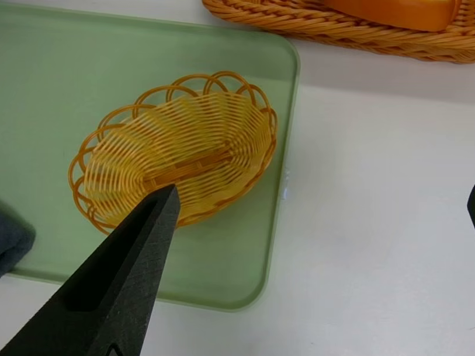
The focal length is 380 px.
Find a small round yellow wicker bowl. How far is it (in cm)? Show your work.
Pixel: (191, 139)
Edges: (79, 211), (267, 102)
Size in pixels = sqrt((267 - 79)^2 + (211 - 102)^2) = 217 px
Real size ≈ 18.6 cm
Depth = focal length * real size / size in pixels = 380 * 18.6 / 217 = 32.6 cm
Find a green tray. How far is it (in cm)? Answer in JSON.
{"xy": [31, 69], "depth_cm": 38.5}
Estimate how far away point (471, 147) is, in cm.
36.1
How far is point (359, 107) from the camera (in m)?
0.37
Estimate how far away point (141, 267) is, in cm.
8.8
